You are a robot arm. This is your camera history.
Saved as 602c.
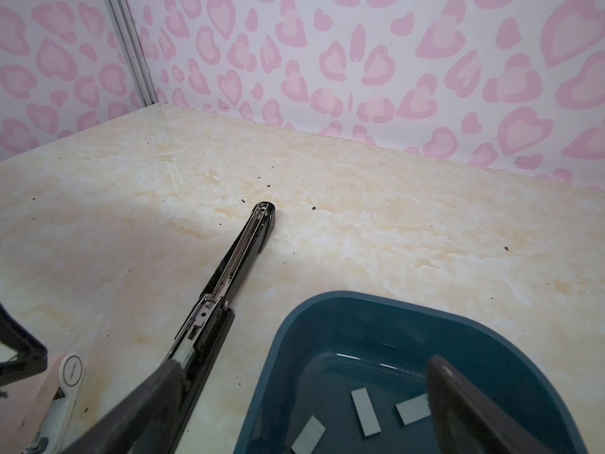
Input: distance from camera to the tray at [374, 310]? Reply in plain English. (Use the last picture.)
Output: 7.3 inches.
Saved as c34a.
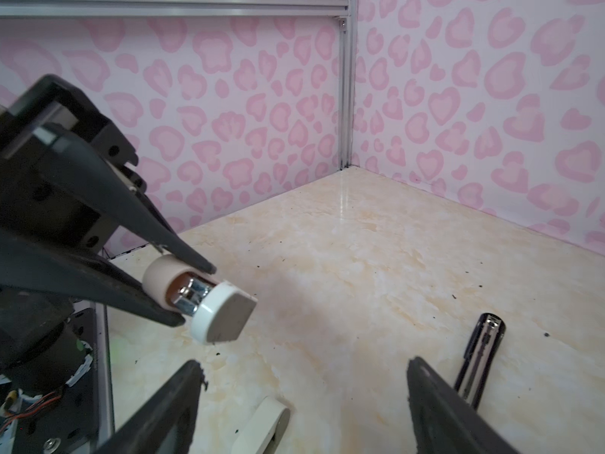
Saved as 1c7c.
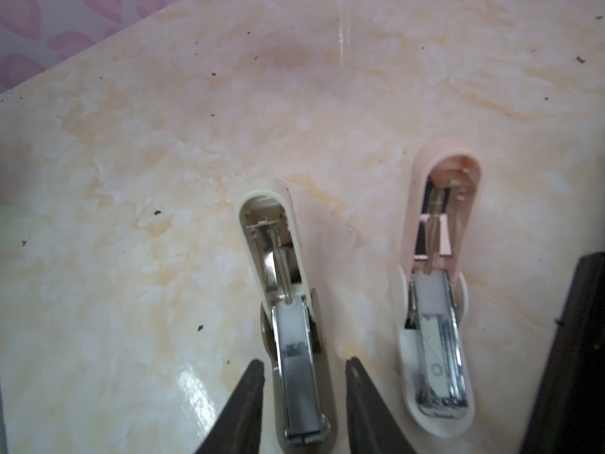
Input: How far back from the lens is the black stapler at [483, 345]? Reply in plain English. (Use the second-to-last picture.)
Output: That's 11.4 inches.
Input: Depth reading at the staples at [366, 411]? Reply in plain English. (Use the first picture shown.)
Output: 7.2 inches, roughly.
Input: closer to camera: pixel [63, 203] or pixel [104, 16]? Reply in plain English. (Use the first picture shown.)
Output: That would be pixel [63, 203].
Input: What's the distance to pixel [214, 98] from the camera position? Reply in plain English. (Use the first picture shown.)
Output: That's 26.4 inches.
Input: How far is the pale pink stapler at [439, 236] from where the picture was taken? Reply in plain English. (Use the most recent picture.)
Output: It's 4.2 inches away.
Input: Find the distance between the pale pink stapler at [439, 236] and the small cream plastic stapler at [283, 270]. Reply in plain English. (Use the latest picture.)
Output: Estimated: 2.7 inches.
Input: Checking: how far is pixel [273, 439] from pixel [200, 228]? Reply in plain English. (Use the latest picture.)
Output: Close to 4.8 inches.
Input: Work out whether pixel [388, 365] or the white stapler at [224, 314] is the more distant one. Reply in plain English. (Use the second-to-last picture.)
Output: Pixel [388, 365], by depth.
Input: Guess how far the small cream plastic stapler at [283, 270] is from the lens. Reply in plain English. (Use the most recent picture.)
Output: It's 4.5 inches away.
